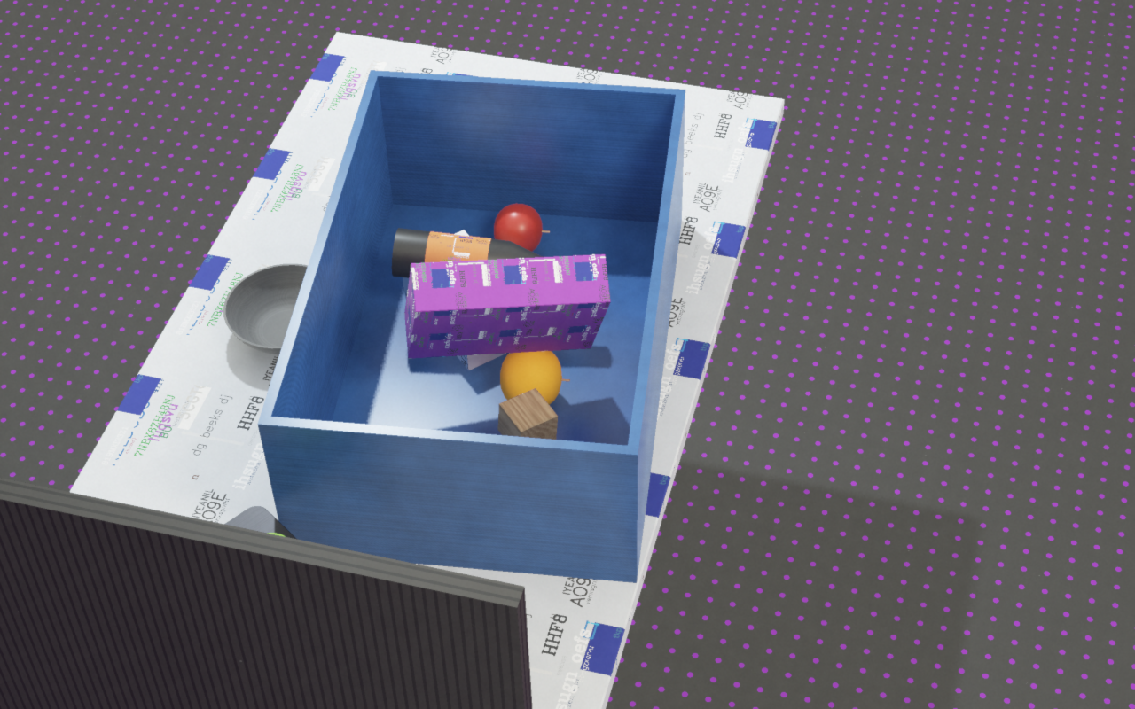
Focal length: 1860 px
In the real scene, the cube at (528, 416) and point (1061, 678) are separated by 115 centimeters, point to point.
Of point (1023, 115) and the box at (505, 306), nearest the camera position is the box at (505, 306).
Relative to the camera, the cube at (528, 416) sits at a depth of 209 centimeters.
